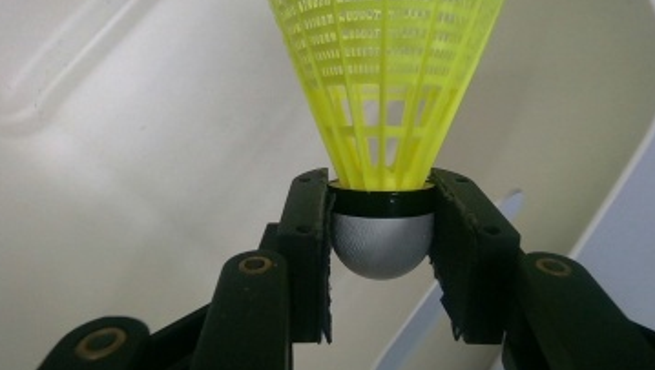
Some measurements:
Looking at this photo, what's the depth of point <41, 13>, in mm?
224 millimeters from the camera.
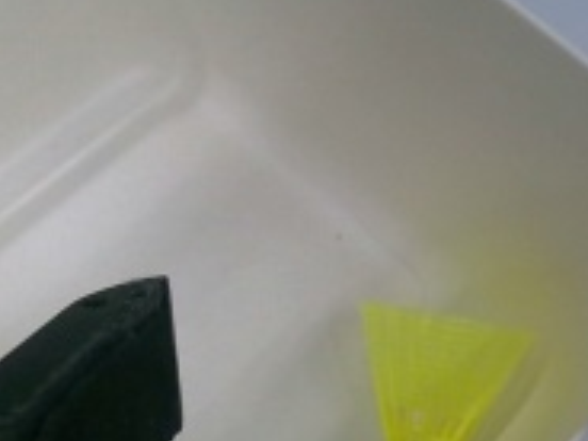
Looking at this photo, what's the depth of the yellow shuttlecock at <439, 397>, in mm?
243 millimeters from the camera.
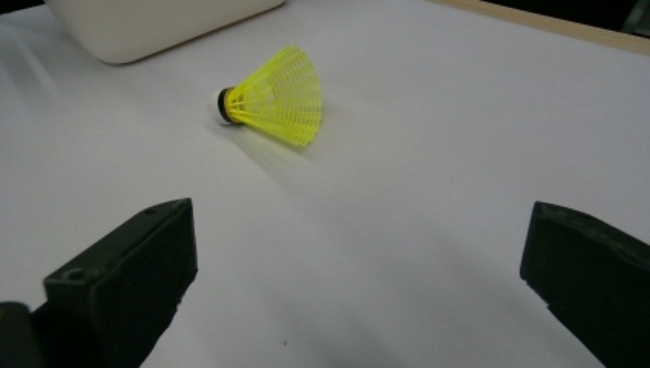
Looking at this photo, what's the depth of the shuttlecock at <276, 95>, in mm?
226 millimeters from the camera.
